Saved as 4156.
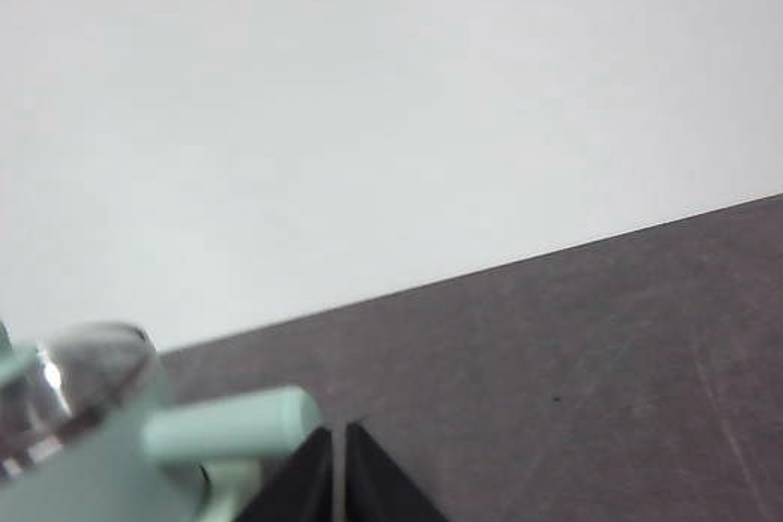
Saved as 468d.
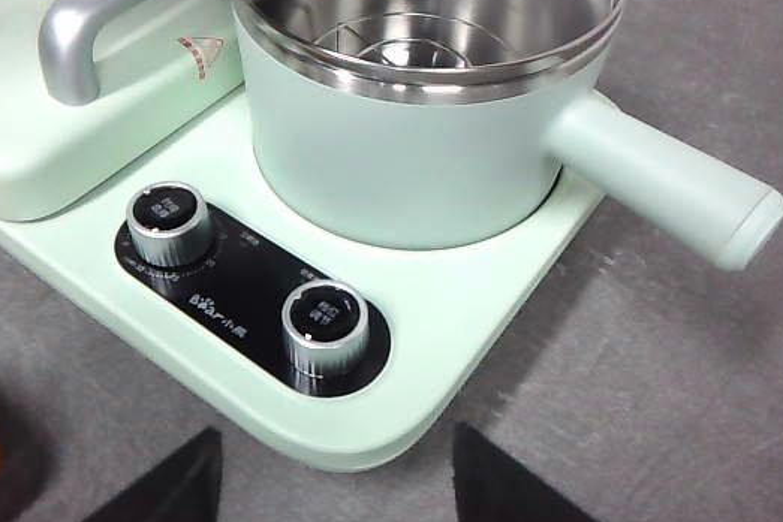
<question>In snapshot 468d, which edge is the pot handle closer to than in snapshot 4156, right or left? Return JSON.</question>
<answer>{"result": "right"}</answer>
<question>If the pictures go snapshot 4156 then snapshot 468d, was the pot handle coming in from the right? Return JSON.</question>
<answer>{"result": "no"}</answer>
